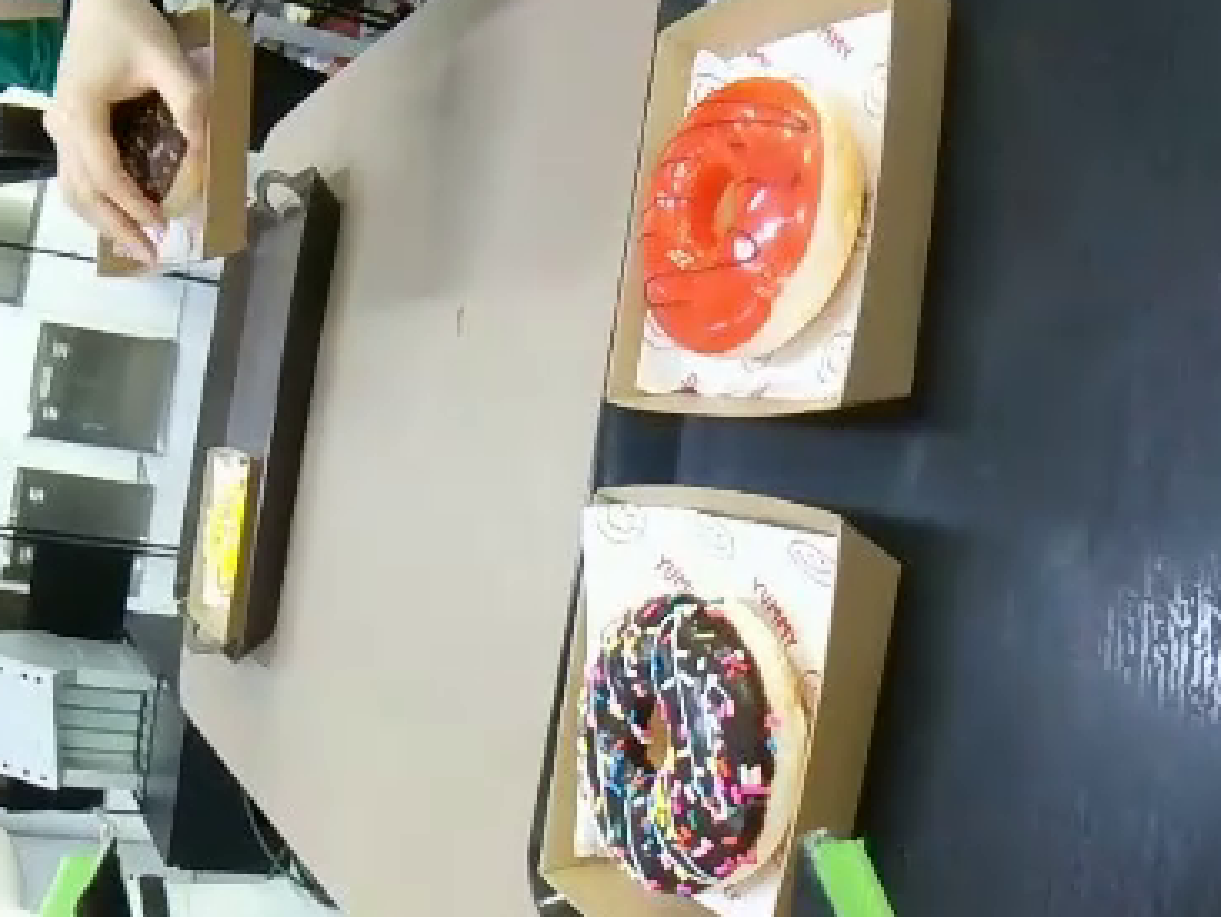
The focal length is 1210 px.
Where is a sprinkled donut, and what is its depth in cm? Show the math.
Location: (692, 728)
Edge pixels: (692, 595), (692, 891)
Size in pixels = 891 - 595 = 296 px
Actual size: about 9.0 cm
Distance from the camera = focal length * actual size / size in pixels = 1210 * 9.0 / 296 = 36.8 cm
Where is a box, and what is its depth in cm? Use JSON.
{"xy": [849, 358], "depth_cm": 32.1}
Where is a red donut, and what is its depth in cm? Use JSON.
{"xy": [752, 201], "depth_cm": 36.9}
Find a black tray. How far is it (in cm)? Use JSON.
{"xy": [1102, 491], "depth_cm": 26.5}
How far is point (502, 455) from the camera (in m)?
0.589
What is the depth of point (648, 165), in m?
0.437
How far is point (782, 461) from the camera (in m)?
0.383
